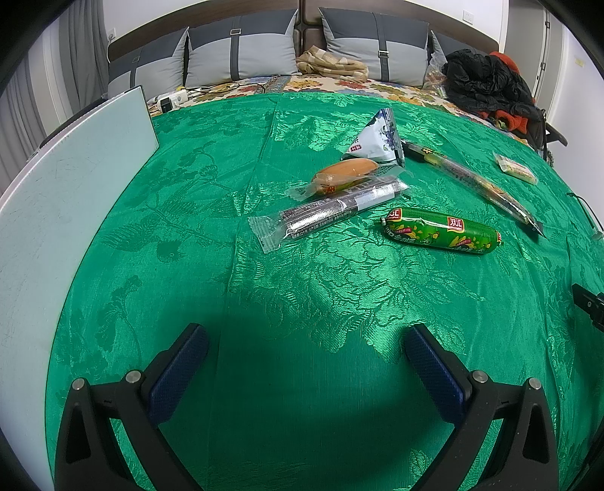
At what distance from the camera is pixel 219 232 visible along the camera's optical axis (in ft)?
0.497

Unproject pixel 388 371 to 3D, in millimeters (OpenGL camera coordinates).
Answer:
(41, -55, -99)

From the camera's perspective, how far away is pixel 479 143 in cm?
27.9

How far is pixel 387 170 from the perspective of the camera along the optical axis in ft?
0.538

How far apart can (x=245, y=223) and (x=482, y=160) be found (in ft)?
1.072

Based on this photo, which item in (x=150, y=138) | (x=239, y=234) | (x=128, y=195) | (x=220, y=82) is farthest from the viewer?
(x=220, y=82)

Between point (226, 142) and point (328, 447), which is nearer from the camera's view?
point (328, 447)

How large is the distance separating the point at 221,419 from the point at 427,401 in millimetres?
100

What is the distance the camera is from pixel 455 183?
0.193m

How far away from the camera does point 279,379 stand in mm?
98

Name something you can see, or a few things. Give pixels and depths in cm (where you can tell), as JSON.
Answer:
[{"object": "silver-black wrapped bar", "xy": [328, 212], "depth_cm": 14.5}, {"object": "white triangular pouch", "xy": [376, 141], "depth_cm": 18.5}, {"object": "pale board", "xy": [57, 212]}, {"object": "green cloth", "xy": [302, 295], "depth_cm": 12.5}, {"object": "green sausage", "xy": [442, 229], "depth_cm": 12.9}, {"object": "long dark packet", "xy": [472, 182], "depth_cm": 18.4}]

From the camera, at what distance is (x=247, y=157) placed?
0.689ft

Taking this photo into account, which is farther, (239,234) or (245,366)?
(239,234)

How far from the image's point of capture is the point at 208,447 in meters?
0.075

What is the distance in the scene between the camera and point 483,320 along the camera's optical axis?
11.0cm

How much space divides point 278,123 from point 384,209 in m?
0.194

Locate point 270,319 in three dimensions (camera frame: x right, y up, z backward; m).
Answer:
(-0.018, -0.031, -0.116)

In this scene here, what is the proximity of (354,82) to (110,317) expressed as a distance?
1.050 m
